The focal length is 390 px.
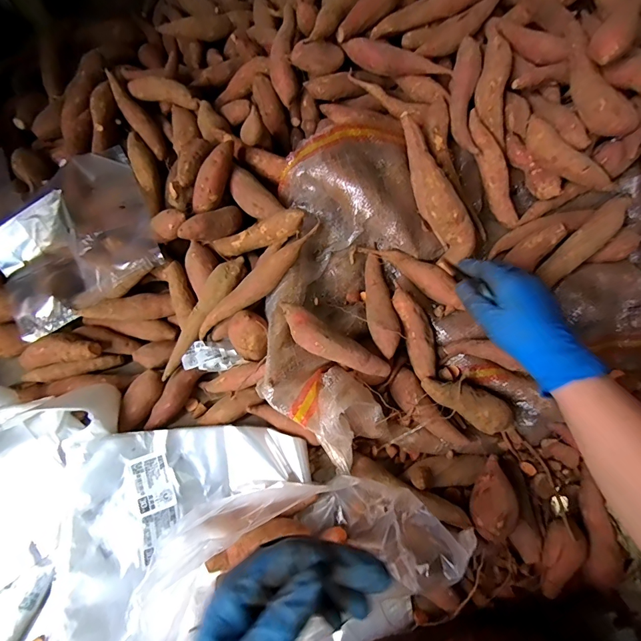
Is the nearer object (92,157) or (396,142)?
(396,142)

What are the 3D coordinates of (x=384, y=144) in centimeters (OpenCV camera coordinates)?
(7.7, -21.4, 47.3)

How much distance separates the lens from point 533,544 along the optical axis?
0.395 m

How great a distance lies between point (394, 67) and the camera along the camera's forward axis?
0.509 m

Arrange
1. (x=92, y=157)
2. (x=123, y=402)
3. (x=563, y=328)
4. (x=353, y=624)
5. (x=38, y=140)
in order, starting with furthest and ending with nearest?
1. (x=38, y=140)
2. (x=92, y=157)
3. (x=123, y=402)
4. (x=353, y=624)
5. (x=563, y=328)

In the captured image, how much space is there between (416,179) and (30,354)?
509 millimetres

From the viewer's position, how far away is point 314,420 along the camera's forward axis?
1.331ft

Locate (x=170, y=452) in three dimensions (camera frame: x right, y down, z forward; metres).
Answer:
(-0.165, 0.145, 0.431)

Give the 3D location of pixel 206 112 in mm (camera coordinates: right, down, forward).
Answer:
(-160, -293, 550)

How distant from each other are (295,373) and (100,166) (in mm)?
421

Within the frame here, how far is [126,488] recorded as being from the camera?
41.2 centimetres

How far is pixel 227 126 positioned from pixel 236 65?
0.489 ft

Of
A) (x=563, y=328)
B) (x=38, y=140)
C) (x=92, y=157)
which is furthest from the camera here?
(x=38, y=140)

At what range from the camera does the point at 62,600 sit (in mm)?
384

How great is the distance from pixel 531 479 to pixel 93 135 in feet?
2.377

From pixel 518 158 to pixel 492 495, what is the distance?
1.300ft

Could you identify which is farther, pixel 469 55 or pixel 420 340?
pixel 469 55

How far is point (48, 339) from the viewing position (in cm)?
47.6

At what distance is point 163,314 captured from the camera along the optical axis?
1.639 ft

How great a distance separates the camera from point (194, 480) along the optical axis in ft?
1.408

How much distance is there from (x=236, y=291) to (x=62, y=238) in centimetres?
26.5

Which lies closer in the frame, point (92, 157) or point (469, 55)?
point (469, 55)

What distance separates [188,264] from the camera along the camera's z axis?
1.576 feet
